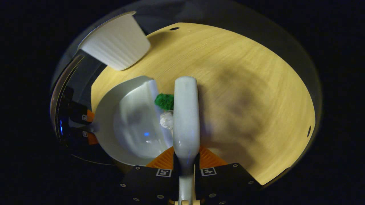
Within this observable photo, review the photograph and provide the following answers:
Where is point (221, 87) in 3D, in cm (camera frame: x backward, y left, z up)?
(-17.0, -7.8, 3.9)

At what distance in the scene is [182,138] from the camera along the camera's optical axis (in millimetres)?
108

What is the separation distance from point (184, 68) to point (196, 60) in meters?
0.038

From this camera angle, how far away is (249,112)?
143mm

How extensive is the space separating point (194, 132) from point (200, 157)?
0.129 ft

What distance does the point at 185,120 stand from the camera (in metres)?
0.113

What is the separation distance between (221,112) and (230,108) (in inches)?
0.79

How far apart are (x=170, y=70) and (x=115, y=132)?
0.238m

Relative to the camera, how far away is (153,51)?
0.846 feet

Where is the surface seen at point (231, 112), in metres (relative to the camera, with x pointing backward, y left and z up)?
(-0.153, -0.090, -0.017)

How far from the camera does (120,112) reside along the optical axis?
0.205 m

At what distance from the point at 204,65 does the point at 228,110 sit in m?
0.126

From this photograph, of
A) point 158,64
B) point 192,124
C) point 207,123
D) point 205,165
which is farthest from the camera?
point 158,64

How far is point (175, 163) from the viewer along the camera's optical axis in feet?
0.289

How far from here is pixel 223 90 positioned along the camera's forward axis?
0.168 meters

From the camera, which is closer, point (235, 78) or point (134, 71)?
point (235, 78)

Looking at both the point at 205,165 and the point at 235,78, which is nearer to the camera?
the point at 205,165

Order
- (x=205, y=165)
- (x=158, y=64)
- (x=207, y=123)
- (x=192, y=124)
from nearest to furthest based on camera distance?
1. (x=205, y=165)
2. (x=192, y=124)
3. (x=207, y=123)
4. (x=158, y=64)

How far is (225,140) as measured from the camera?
0.142 meters

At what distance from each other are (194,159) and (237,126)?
10.2 cm

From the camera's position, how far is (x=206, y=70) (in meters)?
0.188

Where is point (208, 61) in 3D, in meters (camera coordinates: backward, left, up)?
(-0.193, -0.061, 0.118)

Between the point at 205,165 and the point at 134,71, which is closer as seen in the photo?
the point at 205,165
